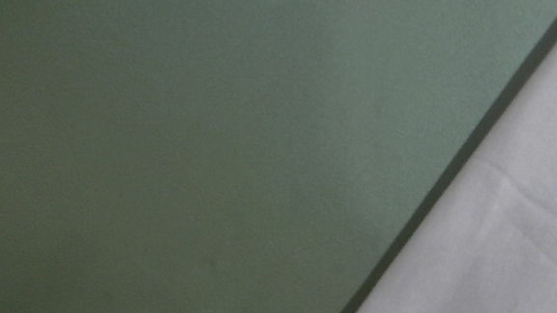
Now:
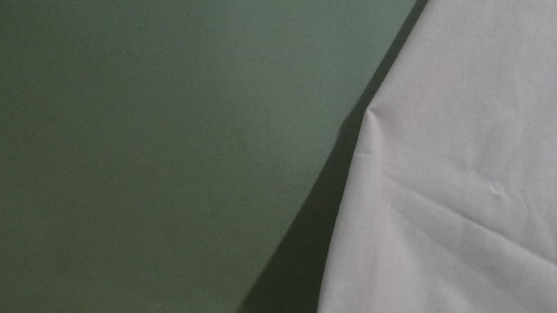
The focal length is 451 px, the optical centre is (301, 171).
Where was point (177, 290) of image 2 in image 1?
[235, 296]
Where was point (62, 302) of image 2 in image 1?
[93, 288]
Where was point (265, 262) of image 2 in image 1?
[350, 279]
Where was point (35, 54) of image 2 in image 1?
out of view
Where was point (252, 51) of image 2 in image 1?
[371, 12]
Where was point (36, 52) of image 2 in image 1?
out of view
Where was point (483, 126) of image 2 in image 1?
out of view
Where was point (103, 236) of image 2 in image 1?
[155, 214]
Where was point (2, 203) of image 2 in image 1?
[42, 154]
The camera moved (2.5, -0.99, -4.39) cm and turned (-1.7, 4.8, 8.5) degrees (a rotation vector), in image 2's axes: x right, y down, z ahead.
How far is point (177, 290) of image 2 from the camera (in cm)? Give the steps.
Same point in image 1: (235, 296)
Lens distortion: small
With the camera's turn undone = (235, 296) rotated by (1.7, -4.8, -8.5) degrees = (215, 295)
Parallax in x = 215 − 177 = 38 px
Pixels from centre = 215 − 301 = -86 px
Depth = (focal length × move right − pixels from centre × move ahead) ÷ parallax = (451 × 2.5 − (-86) × (-4.39)) ÷ 38 = (1127.5 − 377.54) ÷ 38 = 749.96 ÷ 38 = 19.7 cm
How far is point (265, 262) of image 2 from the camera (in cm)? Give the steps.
Same point in image 1: (350, 279)
Lens distortion: small
With the camera's turn undone = (350, 279) rotated by (1.7, -4.8, -8.5) degrees = (326, 259)
Parallax in x = 326 − 265 = 61 px
Pixels from centre = 326 − 301 = 25 px
Depth = (focal length × move right − pixels from centre × move ahead) ÷ parallax = (451 × 2.5 − 25 × (-4.39)) ÷ 61 = (1127.5 − (-109.75)) ÷ 61 = 1237.25 ÷ 61 = 20.3 cm
